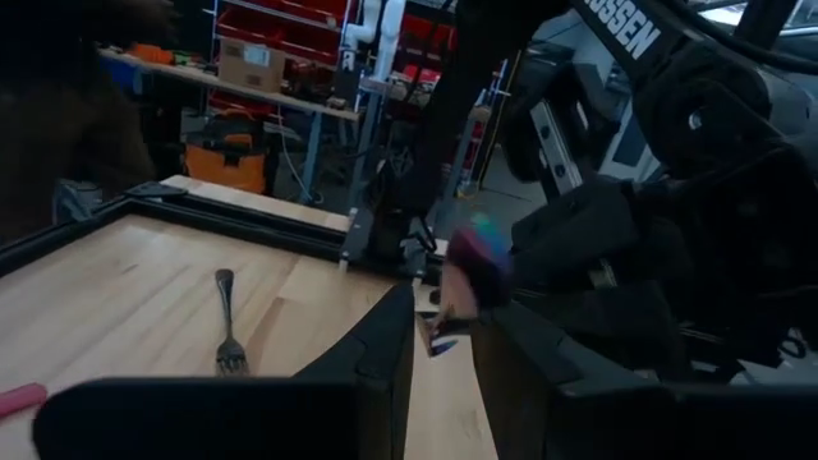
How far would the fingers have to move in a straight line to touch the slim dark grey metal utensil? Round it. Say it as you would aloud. Thirteen inches
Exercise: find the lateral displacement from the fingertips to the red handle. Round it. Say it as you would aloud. Eleven inches to the left
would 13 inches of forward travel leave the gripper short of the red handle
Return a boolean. False
